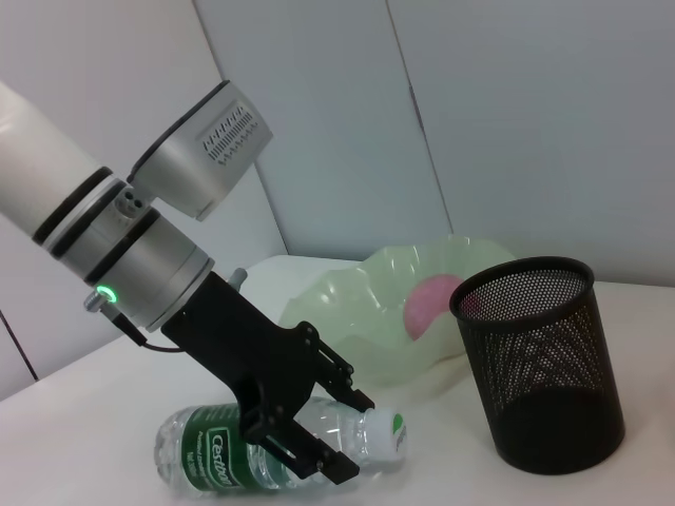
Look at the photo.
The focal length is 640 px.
- Please determine how far apart the point at (597,209) and the point at (12,463) are. Report lengths in centimeters. Return JSON.
- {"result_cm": 59.0}
- Please determine how far apart the point at (368,104) and the point at (266,429) are. Report lengths in centimeters. Return JSON.
- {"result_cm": 46.4}
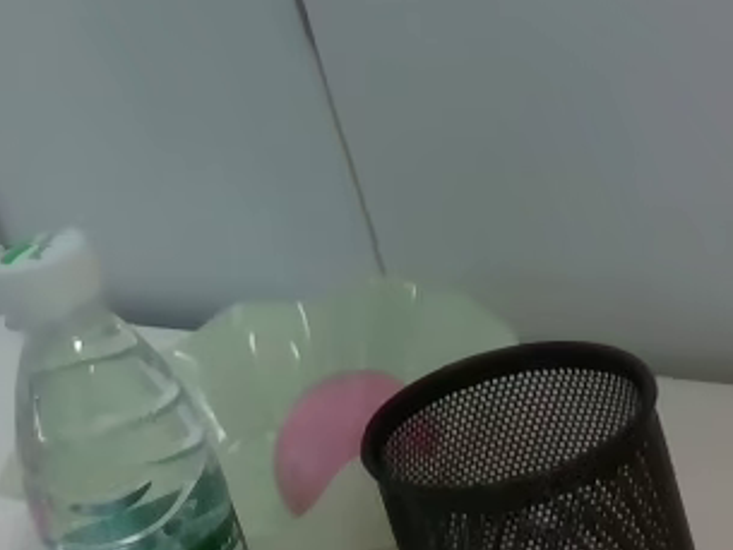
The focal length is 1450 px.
- Please determine how far apart the point at (527,431) and the point at (724,25) are. Report lengths in centimeters. Return JSON.
- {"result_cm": 18.8}
- Please determine how far apart the point at (267,13) and the point at (556,433) are. Report lengths in centimeters. Return JSON.
- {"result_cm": 33.6}
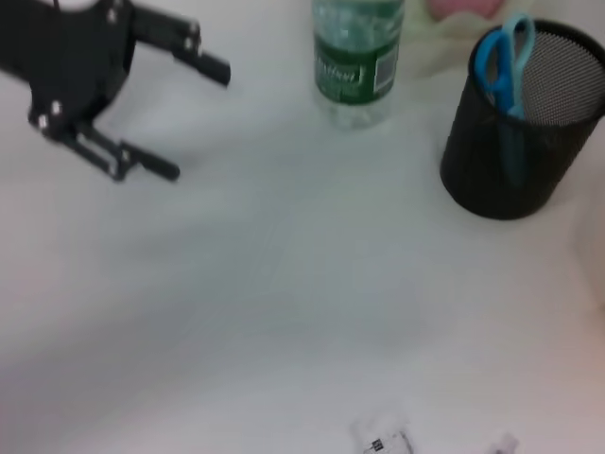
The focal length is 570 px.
- Please determine how far apart the point at (400,240) and the point at (527,148) are. Report lengths in centimeters. Return JSON.
- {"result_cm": 10.3}
- Please determine how far apart the point at (348,284) and the point at (64,384) are. Report lengths in centimeters. Return JSON.
- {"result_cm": 18.3}
